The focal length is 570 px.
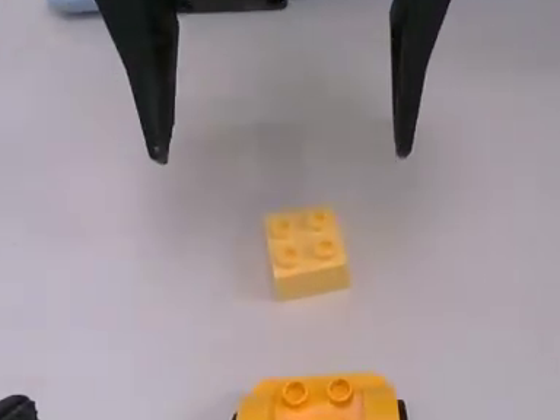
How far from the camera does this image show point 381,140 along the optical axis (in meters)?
0.32

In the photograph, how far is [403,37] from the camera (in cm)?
20.5

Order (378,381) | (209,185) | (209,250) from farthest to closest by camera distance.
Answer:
(209,185)
(209,250)
(378,381)

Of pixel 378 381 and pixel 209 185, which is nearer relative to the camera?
pixel 378 381

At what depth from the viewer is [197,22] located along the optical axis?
1.379 feet

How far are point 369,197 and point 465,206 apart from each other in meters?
0.05

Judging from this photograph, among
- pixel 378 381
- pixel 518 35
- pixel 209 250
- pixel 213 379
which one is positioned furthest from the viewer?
pixel 518 35

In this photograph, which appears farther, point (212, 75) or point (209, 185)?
point (212, 75)

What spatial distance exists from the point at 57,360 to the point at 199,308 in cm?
6.5

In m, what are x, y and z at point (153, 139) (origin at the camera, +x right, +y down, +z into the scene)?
(-0.047, -0.027, 0.219)

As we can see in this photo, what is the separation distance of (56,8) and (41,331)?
0.29 metres

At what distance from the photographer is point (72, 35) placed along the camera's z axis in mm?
433

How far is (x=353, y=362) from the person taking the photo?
23.4cm

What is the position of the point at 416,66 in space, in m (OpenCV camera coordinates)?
(0.050, -0.053, 0.206)

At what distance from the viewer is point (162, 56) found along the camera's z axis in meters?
0.22

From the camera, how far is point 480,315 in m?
0.24

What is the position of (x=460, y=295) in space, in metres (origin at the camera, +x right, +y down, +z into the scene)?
(0.080, 0.038, 0.247)

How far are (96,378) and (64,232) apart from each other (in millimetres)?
90

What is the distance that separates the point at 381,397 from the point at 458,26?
0.28 metres

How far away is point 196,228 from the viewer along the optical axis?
0.965ft

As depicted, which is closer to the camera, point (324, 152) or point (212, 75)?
point (324, 152)

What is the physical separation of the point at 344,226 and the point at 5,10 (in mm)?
360

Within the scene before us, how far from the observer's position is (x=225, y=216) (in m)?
0.30
